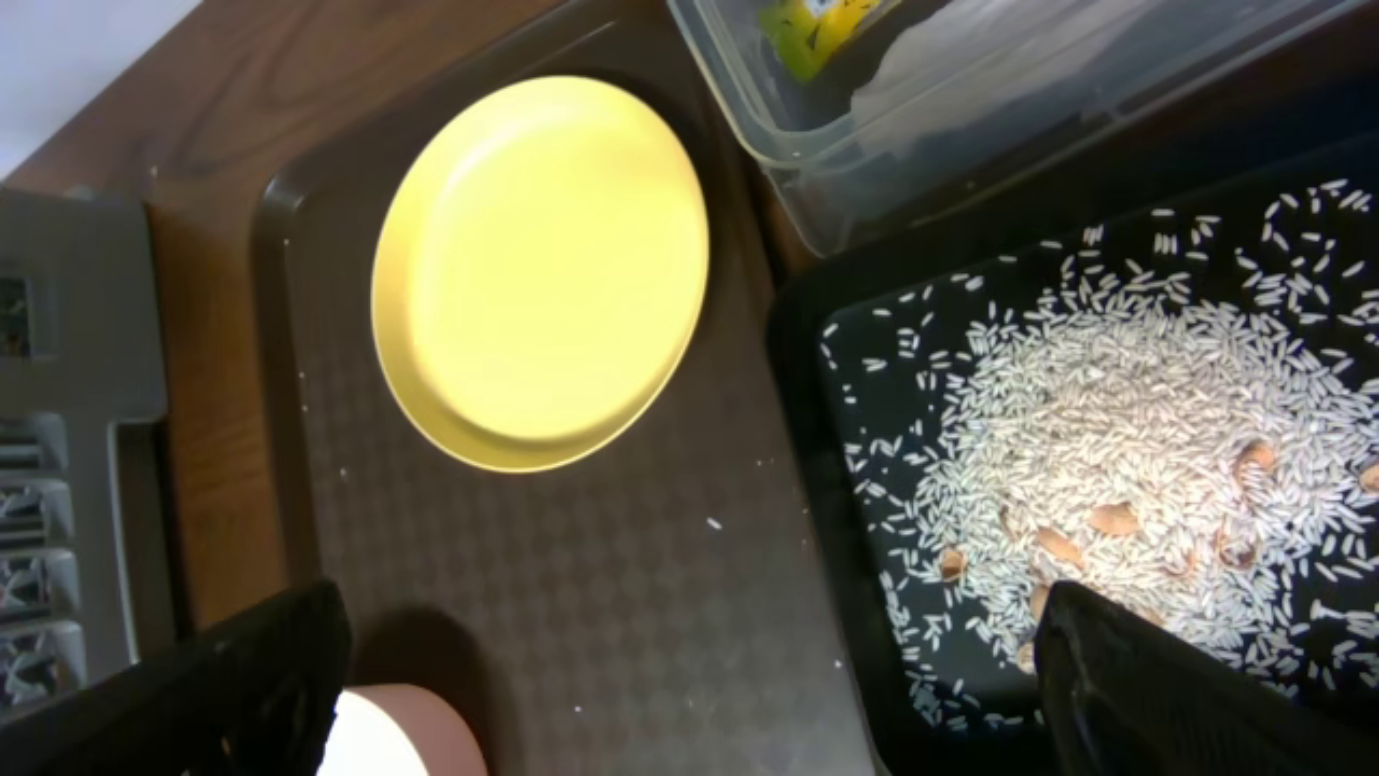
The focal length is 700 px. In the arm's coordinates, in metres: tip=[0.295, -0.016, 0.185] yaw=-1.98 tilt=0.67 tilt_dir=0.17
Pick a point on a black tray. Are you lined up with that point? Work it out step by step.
Black tray: at (1041, 212)
Going straight down, the gripper lands at: (880, 529)
Gap right in the image ≈ 0.061 m
Gap up in the image ≈ 0.117 m
Image right, in the arm's axes = (cos(yaw), sin(yaw)) = (cos(-1.98), sin(-1.98)) = (-0.398, -0.917)
Image up, in the arm's axes = (-sin(yaw), cos(yaw)) = (0.917, -0.398)
Move = gap right * image right + gap up * image up = 0.061 * (-0.398, -0.917) + 0.117 * (0.917, -0.398) = (0.083, -0.103) m
Target = tip + move = (0.295, -0.016) + (0.083, -0.103) = (0.378, -0.119) m
Distance to move = sqrt(0.083^2 + (-0.103)^2) = 0.132 m
Lined up (within 0.02 m)? 0.132 >= 0.02, so no
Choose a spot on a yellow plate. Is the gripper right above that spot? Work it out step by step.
Yellow plate: at (544, 257)
Going straight down, the gripper lands at: (880, 529)
Gap right in the image ≈ -0.154 m
Gap up in the image ≈ 0.123 m
Image right, in the arm's axes = (cos(yaw), sin(yaw)) = (cos(-1.98), sin(-1.98)) = (-0.398, -0.917)
Image up, in the arm's axes = (-sin(yaw), cos(yaw)) = (0.917, -0.398)
Move = gap right * image right + gap up * image up = -0.154 * (-0.398, -0.917) + 0.123 * (0.917, -0.398) = (0.174, 0.092) m
Target = tip + move = (0.295, -0.016) + (0.174, 0.092) = (0.469, 0.076) m
Distance to move = sqrt(0.174^2 + 0.092^2) = 0.197 m
Lined up (within 0.02 m)? 0.197 >= 0.02, so no
